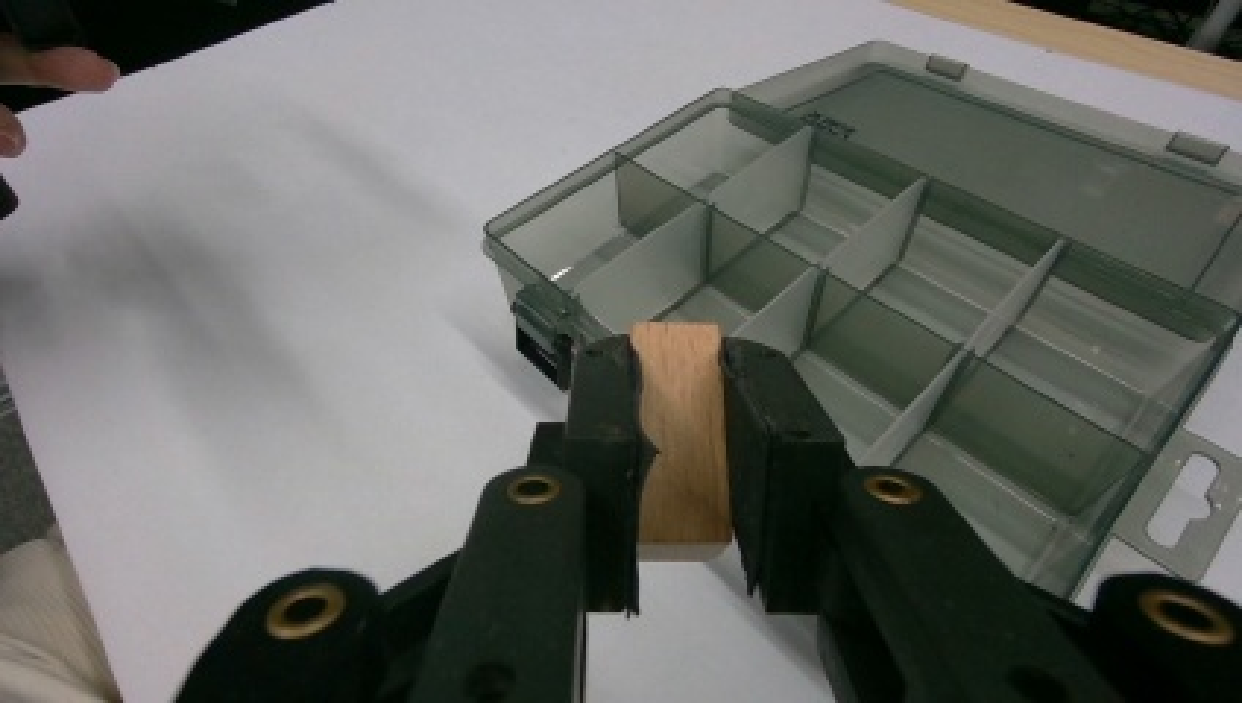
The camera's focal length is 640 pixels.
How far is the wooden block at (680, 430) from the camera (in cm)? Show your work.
Physical size: about 3.4 cm
Edge pixels: (676, 325), (686, 562)
Size in the image = sqrt((686 - 676)^2 + (562 - 325)^2) = 237 px
Depth = focal length * physical size / size in the image = 640 * 3.4 / 237 = 9.2 cm
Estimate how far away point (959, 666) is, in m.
0.046
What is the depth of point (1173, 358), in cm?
20.1
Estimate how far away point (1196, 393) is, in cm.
16.6
